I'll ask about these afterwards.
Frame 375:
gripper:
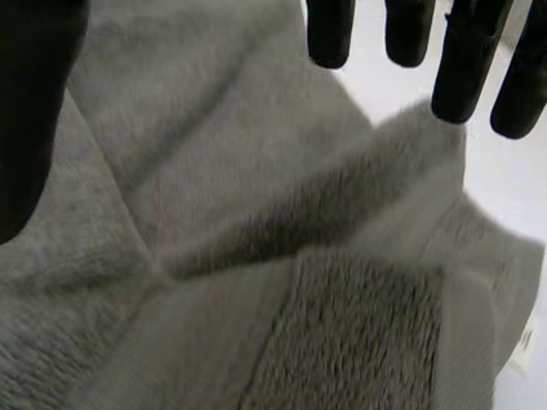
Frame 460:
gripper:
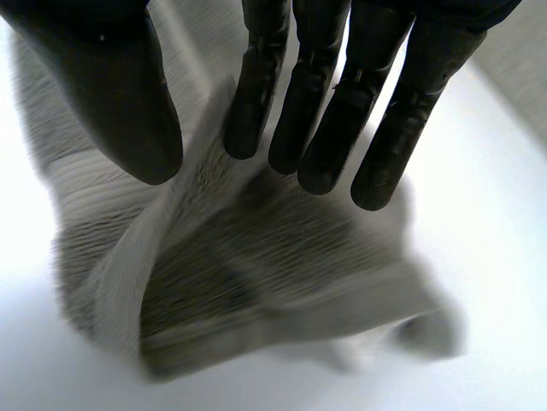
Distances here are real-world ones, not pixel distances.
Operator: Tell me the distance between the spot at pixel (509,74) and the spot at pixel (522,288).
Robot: 14.6 inches
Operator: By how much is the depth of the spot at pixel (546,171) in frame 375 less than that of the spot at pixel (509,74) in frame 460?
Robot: 4.5 inches
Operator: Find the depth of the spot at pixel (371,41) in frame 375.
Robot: 19.0 inches
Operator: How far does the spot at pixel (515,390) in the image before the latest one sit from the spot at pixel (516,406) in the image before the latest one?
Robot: 0.4 inches
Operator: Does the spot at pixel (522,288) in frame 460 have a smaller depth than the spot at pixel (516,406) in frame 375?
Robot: no
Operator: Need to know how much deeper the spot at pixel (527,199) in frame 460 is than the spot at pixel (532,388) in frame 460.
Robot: 5.1 inches
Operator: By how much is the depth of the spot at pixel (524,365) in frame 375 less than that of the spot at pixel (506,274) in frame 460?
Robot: 2.8 inches
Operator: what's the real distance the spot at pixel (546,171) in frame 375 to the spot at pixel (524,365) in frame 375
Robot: 8.0 inches
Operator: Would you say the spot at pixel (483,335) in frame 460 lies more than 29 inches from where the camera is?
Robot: no
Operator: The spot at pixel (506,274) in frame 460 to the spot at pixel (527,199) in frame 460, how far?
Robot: 5.5 inches
